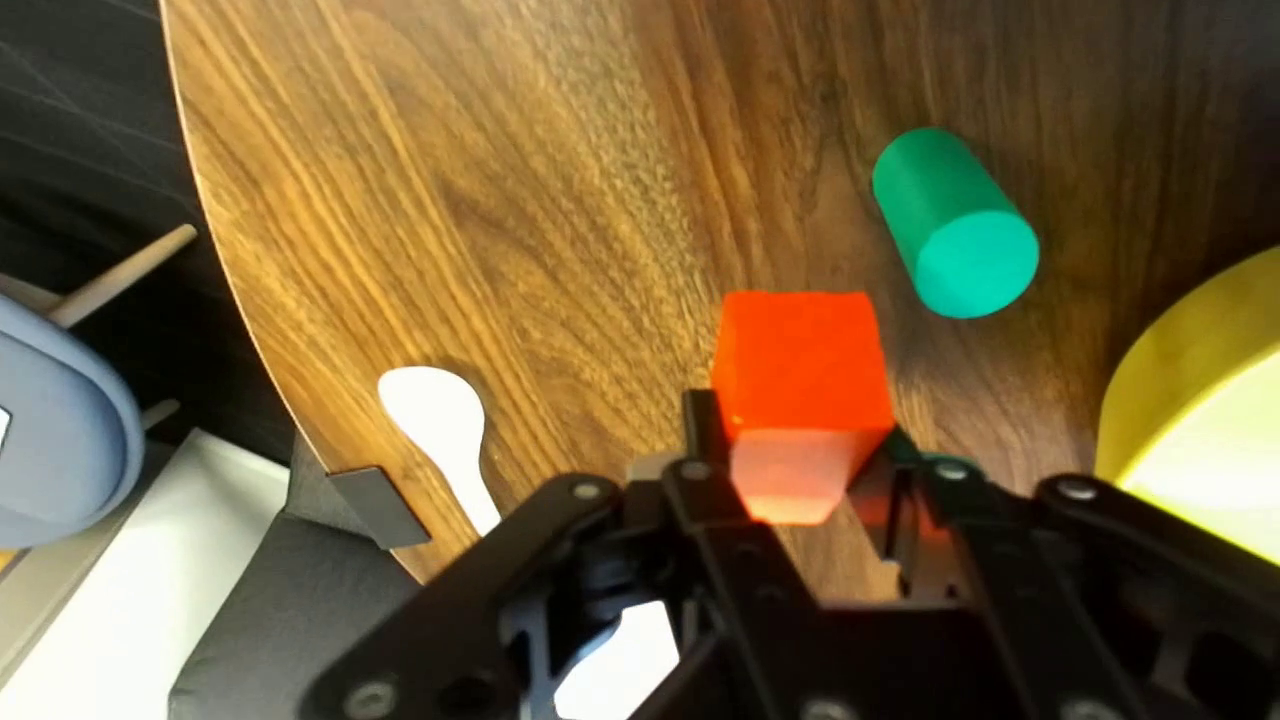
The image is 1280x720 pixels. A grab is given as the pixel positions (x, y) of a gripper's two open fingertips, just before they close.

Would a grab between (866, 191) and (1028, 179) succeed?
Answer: Yes

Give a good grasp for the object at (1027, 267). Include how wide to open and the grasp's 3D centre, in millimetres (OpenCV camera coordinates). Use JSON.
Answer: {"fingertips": [[858, 258], [1037, 155]], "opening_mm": 51, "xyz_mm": [81, -42, 200]}

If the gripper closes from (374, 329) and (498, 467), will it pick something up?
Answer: No

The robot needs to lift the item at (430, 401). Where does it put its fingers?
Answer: [[380, 441], [517, 455]]

